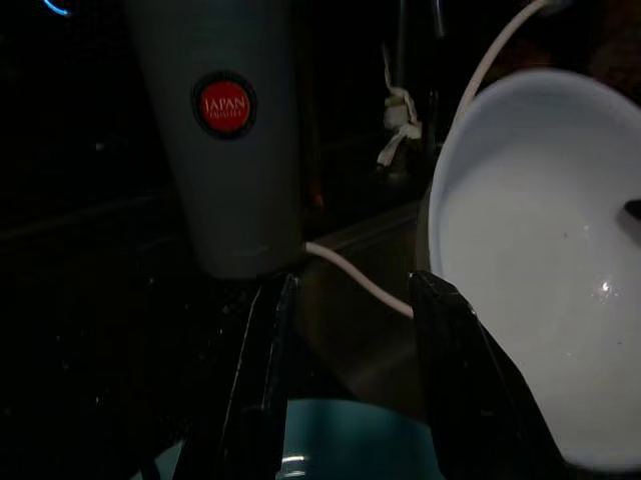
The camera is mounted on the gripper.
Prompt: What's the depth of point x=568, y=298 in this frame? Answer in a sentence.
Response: The estimated depth of point x=568, y=298 from the camera is 19.0 centimetres.

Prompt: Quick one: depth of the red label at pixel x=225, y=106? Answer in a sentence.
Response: From the lens, the red label at pixel x=225, y=106 is about 30.0 centimetres away.

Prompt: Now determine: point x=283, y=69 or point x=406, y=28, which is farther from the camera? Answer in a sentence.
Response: Of the two, point x=283, y=69 and point x=406, y=28, the farther is point x=406, y=28.

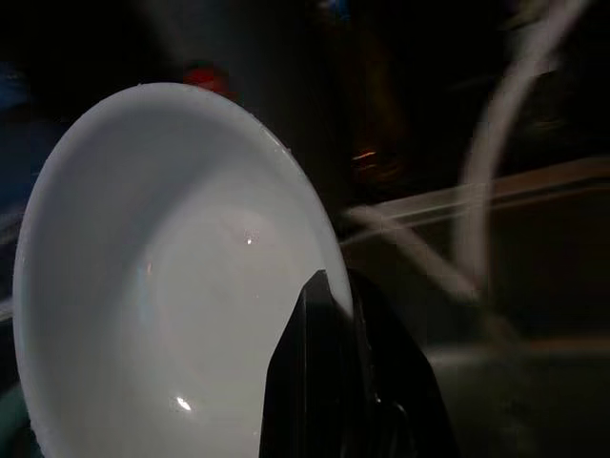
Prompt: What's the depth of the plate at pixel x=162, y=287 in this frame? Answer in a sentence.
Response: The estimated depth of the plate at pixel x=162, y=287 from the camera is 15.2 centimetres.

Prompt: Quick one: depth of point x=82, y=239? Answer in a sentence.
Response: From the lens, point x=82, y=239 is about 14.5 centimetres away.

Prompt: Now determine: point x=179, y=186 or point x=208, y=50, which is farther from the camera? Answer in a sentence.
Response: Of the two, point x=179, y=186 and point x=208, y=50, the farther is point x=208, y=50.

